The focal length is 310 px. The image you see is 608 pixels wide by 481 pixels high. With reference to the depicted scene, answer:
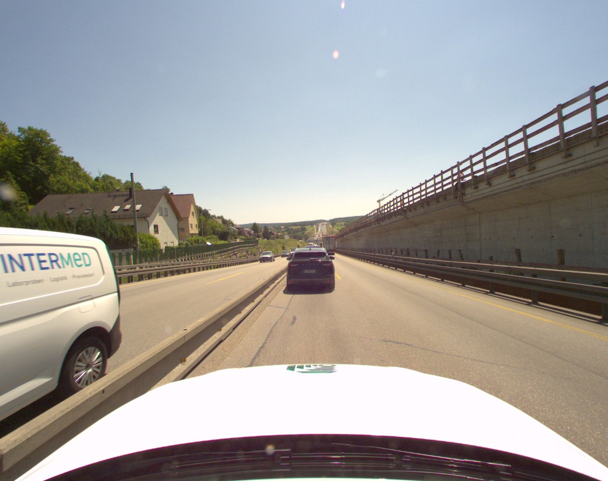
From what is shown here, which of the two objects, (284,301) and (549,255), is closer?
(284,301)

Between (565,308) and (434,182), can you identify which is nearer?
(565,308)

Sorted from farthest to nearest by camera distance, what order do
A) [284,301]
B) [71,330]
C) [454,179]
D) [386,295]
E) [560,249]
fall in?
[454,179] → [560,249] → [386,295] → [284,301] → [71,330]

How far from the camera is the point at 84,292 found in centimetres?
330

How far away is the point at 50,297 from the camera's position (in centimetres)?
296

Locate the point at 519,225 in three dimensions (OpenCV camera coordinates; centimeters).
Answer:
(984, -69, 1388)

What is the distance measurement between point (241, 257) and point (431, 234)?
27.8 m

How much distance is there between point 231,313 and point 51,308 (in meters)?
3.74

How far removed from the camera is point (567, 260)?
11359 mm

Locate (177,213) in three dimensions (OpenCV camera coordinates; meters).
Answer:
(-21.90, -4.50, 53.38)

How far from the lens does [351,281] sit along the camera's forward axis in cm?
1412

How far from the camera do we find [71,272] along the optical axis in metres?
3.19

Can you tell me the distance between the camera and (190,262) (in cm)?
2420

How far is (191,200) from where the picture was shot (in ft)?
221

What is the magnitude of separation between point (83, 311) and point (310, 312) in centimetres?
491

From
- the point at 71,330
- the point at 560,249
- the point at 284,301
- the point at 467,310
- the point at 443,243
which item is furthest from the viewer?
the point at 443,243

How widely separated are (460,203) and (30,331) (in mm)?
18511

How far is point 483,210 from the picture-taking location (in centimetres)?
1636

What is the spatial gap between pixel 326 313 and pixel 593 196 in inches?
400

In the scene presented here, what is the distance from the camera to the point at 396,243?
34289 mm

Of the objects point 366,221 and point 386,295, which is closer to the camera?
point 386,295

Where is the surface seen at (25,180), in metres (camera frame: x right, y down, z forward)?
(-50.30, -10.69, 56.07)

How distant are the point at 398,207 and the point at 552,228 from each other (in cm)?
1708
